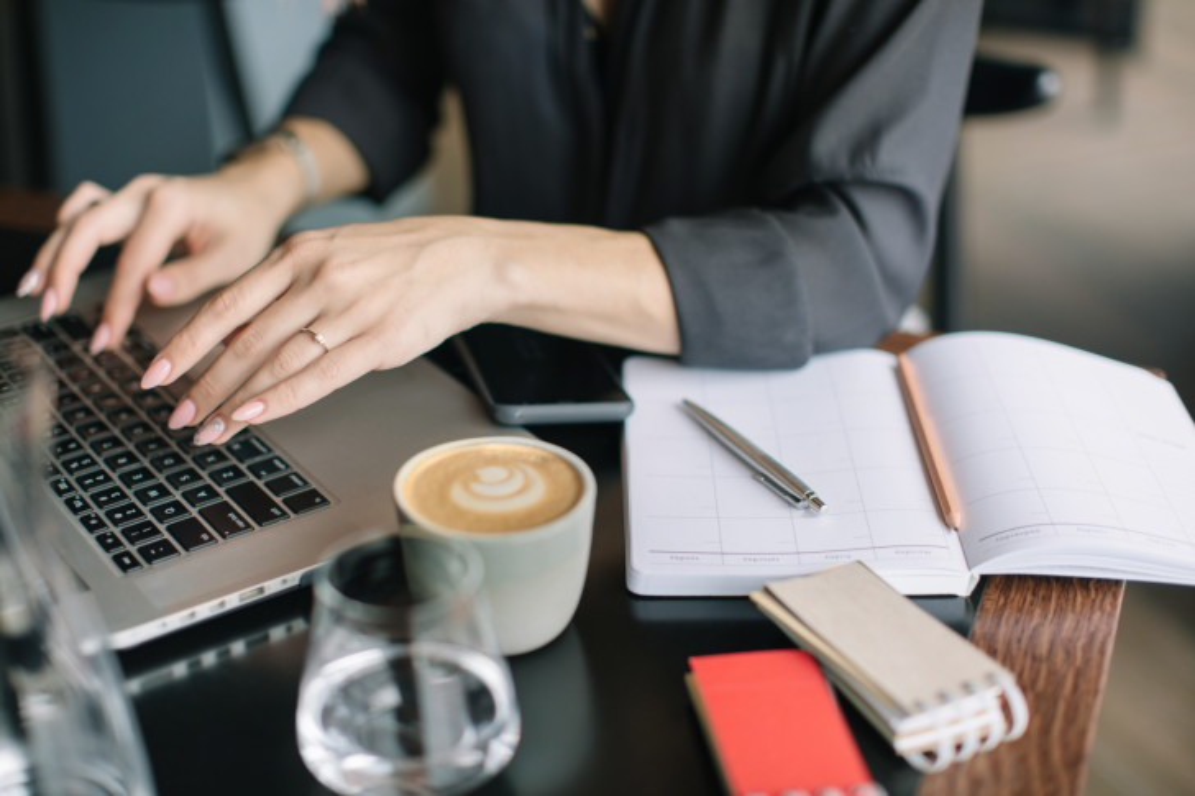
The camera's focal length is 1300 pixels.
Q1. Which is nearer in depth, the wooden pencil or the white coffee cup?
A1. The white coffee cup.

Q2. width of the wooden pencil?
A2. 0.007 meters.

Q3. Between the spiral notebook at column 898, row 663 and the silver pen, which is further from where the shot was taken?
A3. The silver pen.

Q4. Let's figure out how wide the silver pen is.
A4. 0.009 meters.

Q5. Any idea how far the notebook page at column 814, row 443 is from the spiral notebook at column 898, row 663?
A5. 0.161 meters.

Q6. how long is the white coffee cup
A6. 0.081 meters.

